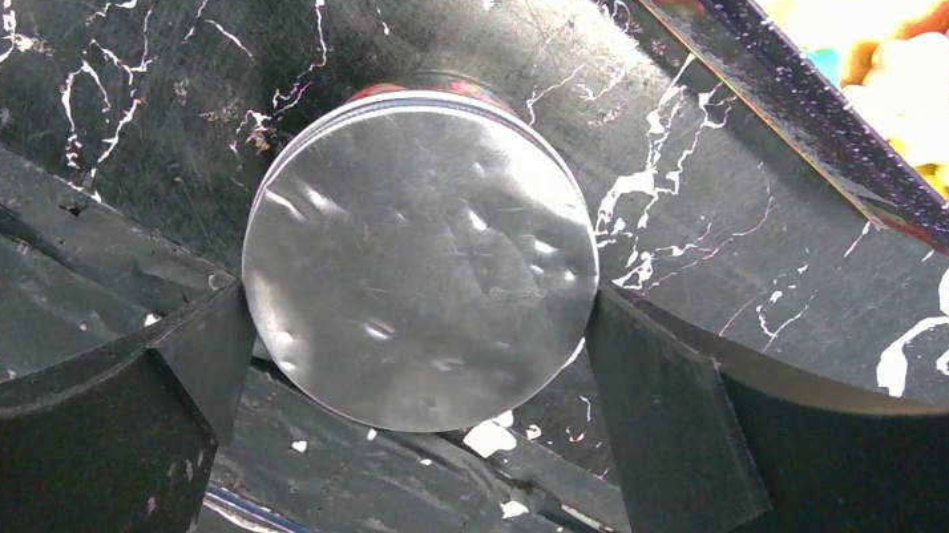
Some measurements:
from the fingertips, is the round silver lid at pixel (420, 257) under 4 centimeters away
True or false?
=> True.
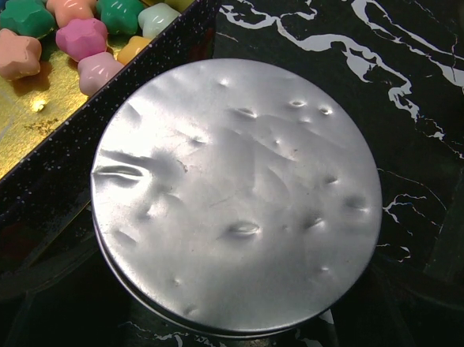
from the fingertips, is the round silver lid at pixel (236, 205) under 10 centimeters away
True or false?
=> True.
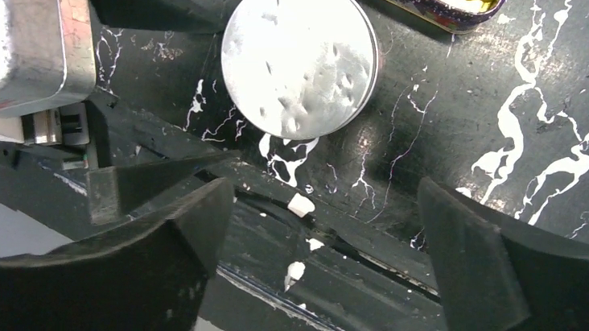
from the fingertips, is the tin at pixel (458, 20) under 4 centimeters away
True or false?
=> False.
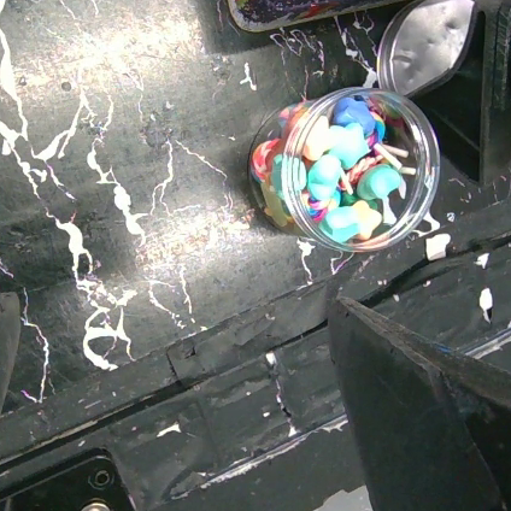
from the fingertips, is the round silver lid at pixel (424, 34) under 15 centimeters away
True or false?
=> False.
